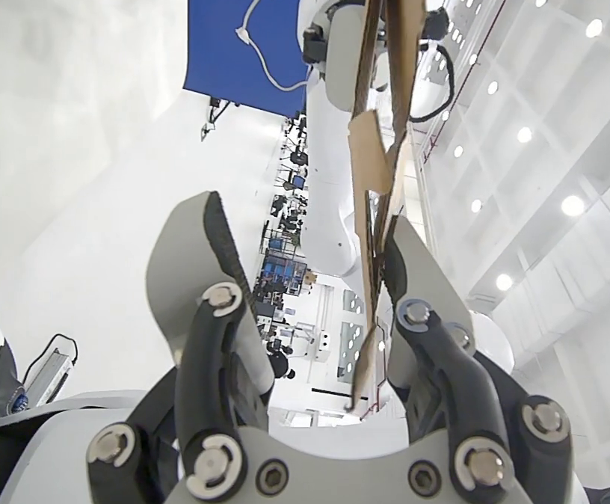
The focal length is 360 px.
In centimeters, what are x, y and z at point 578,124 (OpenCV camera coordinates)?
(414.7, -193.4, 479.8)

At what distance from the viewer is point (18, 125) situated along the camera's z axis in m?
0.263

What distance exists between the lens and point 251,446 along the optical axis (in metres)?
0.067

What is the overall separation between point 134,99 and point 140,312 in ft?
8.374

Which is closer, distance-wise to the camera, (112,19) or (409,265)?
(409,265)

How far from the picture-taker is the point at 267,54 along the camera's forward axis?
40.14 inches

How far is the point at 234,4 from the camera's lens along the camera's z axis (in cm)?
93.0

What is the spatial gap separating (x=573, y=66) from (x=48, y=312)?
272.18 inches

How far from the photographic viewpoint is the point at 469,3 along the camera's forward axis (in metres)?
6.584

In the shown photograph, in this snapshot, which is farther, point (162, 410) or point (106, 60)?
point (106, 60)

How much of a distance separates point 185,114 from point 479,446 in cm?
285.5

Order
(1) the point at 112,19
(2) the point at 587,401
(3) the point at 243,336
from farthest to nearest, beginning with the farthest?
(2) the point at 587,401 → (1) the point at 112,19 → (3) the point at 243,336

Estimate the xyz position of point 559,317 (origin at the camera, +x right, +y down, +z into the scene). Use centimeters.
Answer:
(380.8, 100.2, 496.0)

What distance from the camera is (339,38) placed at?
225 mm

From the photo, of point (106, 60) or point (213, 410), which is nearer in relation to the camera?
point (213, 410)

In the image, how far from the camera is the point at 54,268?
1648mm

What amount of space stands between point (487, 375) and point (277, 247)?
6.974m

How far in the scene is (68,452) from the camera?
0.373m

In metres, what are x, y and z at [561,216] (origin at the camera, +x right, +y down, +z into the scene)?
(4.222, -0.572, 5.379)

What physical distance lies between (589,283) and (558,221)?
133.7cm

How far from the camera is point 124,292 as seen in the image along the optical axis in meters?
2.374

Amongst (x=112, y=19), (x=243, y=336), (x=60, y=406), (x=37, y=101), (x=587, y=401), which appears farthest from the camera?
(x=587, y=401)

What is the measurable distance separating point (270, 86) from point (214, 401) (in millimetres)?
1165
